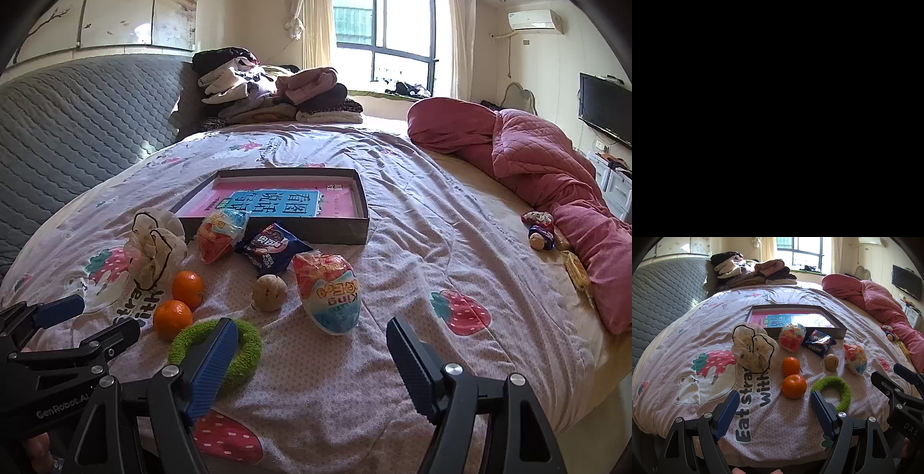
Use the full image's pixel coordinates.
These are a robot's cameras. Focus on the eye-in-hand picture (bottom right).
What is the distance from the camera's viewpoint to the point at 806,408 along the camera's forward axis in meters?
0.159

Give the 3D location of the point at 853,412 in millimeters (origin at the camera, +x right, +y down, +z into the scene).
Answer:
(132, 87, 144)

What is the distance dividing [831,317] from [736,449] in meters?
0.464

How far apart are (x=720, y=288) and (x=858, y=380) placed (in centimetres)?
154.0

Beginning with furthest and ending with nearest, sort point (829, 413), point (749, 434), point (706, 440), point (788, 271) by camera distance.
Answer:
point (788, 271) → point (749, 434) → point (829, 413) → point (706, 440)

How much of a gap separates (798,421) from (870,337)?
0.421 metres

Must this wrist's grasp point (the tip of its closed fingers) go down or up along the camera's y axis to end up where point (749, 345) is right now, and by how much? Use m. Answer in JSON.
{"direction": "up", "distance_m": 0.067}

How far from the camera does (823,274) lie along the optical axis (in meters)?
2.170

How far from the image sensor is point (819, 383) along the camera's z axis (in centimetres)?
17.1

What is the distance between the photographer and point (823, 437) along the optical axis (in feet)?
0.416

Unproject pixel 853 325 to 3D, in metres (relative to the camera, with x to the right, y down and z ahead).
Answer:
(0.309, -0.149, 0.356)

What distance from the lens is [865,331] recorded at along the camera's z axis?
0.348 metres

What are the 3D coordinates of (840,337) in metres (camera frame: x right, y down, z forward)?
(0.194, -0.075, 0.299)

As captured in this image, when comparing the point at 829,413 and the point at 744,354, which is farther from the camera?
the point at 744,354

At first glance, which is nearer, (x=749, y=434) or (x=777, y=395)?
(x=749, y=434)

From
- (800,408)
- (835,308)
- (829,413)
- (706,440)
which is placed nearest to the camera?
(706,440)

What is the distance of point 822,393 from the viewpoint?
0.179 m

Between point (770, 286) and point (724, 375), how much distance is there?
935 millimetres

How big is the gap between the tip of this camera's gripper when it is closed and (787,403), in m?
0.052

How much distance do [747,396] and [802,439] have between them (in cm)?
11.0

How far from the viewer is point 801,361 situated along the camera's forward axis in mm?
233

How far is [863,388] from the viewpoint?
0.177 meters

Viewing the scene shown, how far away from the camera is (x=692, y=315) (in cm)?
49.5

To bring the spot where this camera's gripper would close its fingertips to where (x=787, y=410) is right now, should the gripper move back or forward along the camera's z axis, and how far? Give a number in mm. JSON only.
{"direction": "forward", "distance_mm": 30}

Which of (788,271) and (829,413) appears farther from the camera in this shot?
(788,271)

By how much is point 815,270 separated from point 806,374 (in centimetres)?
342.4

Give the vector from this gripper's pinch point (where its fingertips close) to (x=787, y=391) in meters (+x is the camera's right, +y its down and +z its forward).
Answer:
(0.017, 0.010, 0.039)
